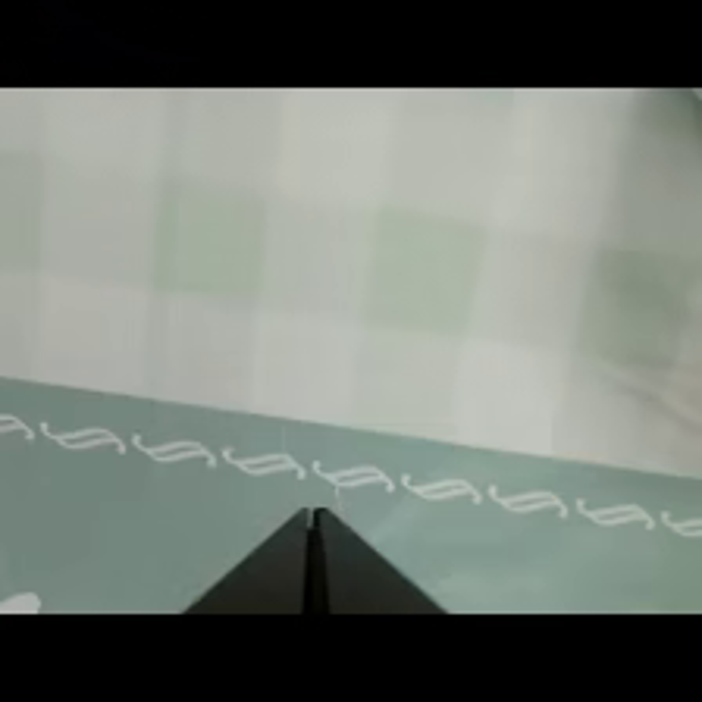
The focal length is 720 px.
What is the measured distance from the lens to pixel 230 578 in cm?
14.6

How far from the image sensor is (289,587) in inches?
5.58

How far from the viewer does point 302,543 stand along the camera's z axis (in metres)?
0.17
